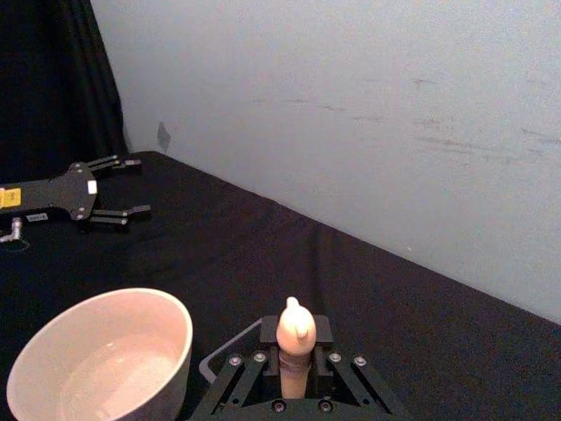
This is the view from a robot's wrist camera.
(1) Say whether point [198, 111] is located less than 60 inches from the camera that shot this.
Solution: yes
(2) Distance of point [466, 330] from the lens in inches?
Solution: 14.0 inches
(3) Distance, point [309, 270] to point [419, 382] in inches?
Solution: 7.0 inches
